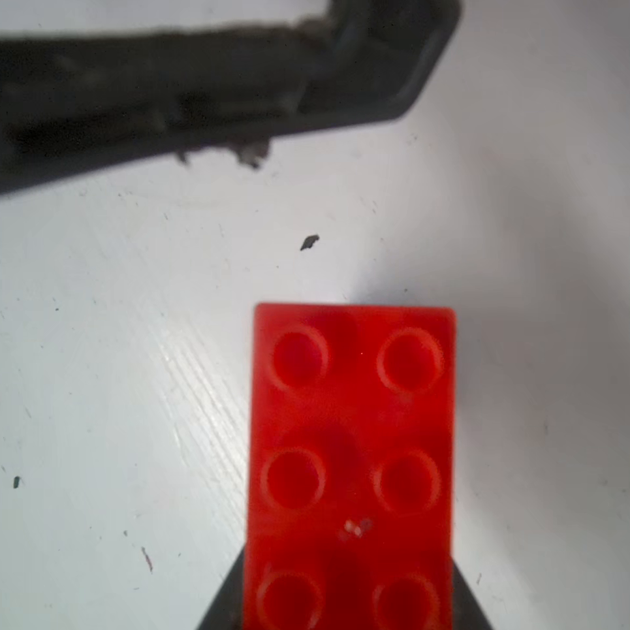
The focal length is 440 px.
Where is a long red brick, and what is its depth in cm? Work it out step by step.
Location: (350, 453)
Edges: (248, 505), (451, 507)
Size in the image = √((451 - 248)² + (507 - 505)²) = 203 px
Physical size ≈ 3.1 cm
Depth = focal length × physical size / size in the image = 440 × 3.1 / 203 = 6.7 cm
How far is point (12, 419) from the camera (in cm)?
19.1
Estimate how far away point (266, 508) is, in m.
0.07
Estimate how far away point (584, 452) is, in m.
0.15
